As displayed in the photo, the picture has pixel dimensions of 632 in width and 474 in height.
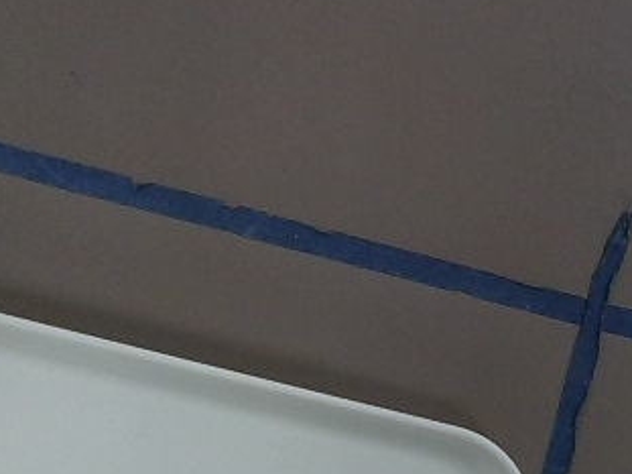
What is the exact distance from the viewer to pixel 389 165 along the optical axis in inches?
13.14

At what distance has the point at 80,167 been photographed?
0.335 metres

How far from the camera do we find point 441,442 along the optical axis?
0.317 metres

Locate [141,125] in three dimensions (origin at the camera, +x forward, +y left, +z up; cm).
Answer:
(33.6, 5.9, 3.8)

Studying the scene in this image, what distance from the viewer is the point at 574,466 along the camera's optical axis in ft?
1.058

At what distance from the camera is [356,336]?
12.90 inches

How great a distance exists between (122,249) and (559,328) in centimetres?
15.4

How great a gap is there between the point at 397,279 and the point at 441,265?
0.054ft

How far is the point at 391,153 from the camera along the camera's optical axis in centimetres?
33.4

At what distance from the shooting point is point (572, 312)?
0.328 metres

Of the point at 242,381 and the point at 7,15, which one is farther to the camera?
the point at 7,15

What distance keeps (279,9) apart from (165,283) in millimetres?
103

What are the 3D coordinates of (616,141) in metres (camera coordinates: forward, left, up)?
(0.334, -0.107, 0.034)

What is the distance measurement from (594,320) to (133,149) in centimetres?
17.1

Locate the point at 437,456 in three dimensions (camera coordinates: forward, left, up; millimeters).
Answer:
(319, -42, -76)

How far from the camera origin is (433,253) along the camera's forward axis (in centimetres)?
33.1

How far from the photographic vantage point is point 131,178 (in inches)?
13.16

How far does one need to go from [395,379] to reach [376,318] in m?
0.022

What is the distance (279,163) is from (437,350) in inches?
3.36
